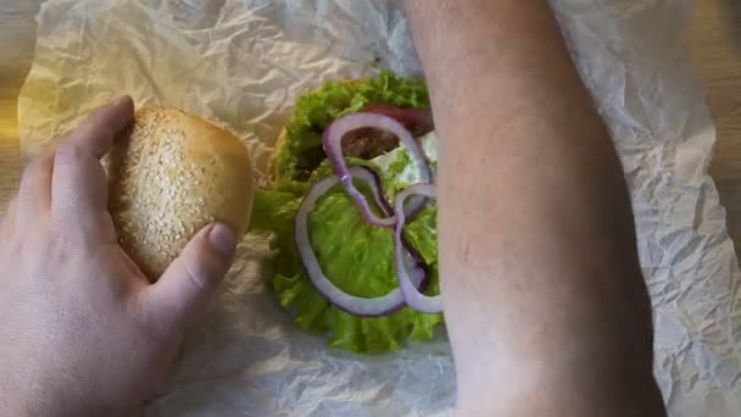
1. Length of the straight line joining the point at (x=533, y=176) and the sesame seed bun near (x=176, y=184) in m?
Close to 0.22 m.
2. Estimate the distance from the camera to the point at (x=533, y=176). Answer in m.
0.52 m from the camera.
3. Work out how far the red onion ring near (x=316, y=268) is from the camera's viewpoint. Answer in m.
0.73 m or so.
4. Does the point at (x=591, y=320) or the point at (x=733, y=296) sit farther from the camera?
The point at (x=733, y=296) is further.
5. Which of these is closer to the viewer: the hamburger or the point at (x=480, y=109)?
The point at (x=480, y=109) is nearer the lens.
